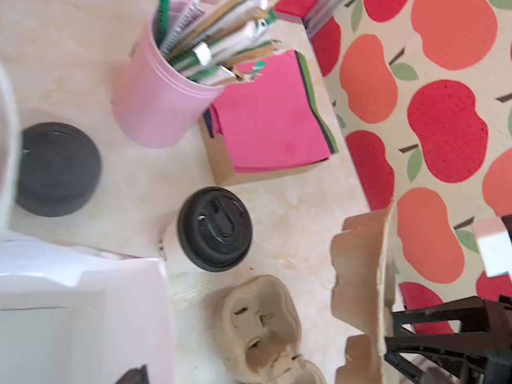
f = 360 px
If the camera pans right, will the pink tumbler drift toward the middle of the frame?
No
Gripper shoves the top lid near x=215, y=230 sideways, camera view: which way does it go, right or left?
Left
